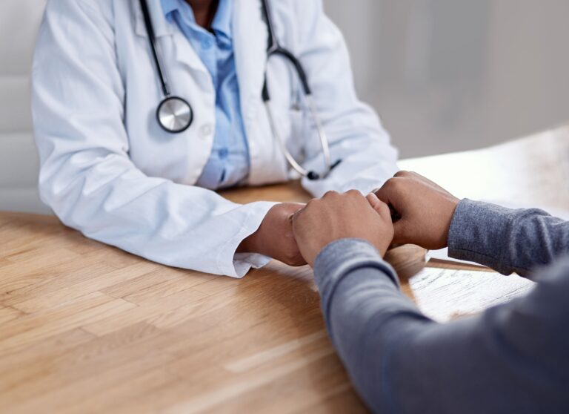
<question>Quick one: depth of the stethoscope chest piece seen at (175, 114)?
a. 1.5 m
b. 2.5 m</question>
<answer>a.</answer>
<question>Does the gray sweater cuff seen at (347, 264) lie beyond 0.79 m of the camera?
a. No
b. Yes</question>
<answer>b.</answer>
<question>Give me the range from the camera to the surface at (110, 273).
a. 1.3 m
b. 0.7 m
c. 0.5 m
d. 0.9 m</question>
<answer>a.</answer>
<question>the depth at the surface at (313, 27)?
a. 1.2 m
b. 1.7 m
c. 2.5 m</question>
<answer>b.</answer>
<question>Find the distance between the surface at (153, 302) and the camera.
a. 1.2 m
b. 2.4 m</question>
<answer>a.</answer>
